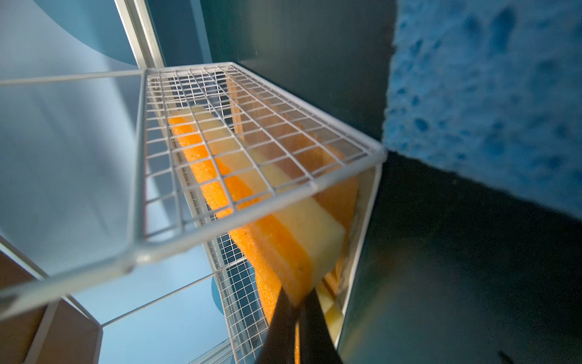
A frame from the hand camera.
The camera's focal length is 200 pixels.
From this vantage point, how far off is the point at [381, 12]?
Answer: 6.6 centimeters
is the camera less than 20 centimeters away from the point at [92, 121]
Answer: Nope
Say whether the point at [458, 214] sits closer to the lens than the point at [289, 31] does.
Answer: Yep
How far back from the lens is the point at [483, 305]?
Answer: 6.3 centimeters
Checking: how far is the point at [465, 211] from my camera right now?
Answer: 6.0 centimeters
From the camera, how far is the point at [304, 298]?
Answer: 7.4 centimeters
